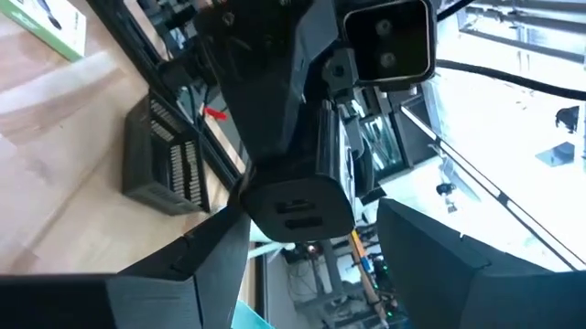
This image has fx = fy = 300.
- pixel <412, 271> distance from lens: 3.3 in
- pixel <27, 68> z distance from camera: 11.3 in
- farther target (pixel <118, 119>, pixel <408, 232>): Pixel <118, 119>
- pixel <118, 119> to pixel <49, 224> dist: 7.0 in
